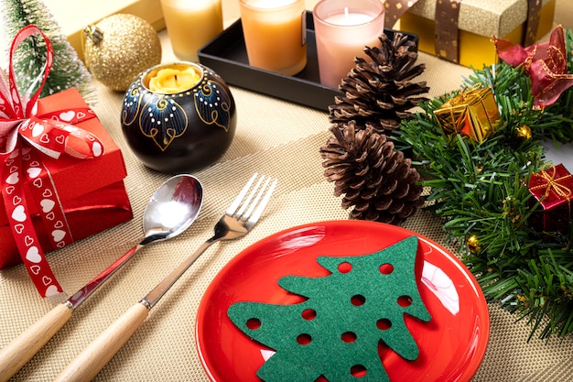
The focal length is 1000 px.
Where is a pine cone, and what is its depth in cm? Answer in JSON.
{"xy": [371, 175], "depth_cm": 71.4}
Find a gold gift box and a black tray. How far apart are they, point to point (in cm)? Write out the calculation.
Gold gift box: pixel (470, 114), depth ≈ 69.9 cm
Black tray: pixel (269, 81), depth ≈ 88.3 cm
Difference across the image ≈ 14.9 cm
Depth difference = 88.3 - 69.9 = 18.4 cm
Straight-line distance = √(difference across the image² + depth difference²) = √(14.9² + 18.4²) = 23.7 cm
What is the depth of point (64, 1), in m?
0.961
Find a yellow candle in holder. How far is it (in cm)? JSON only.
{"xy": [173, 79], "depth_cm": 80.0}
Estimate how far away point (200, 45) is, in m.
0.939
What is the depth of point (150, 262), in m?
0.736
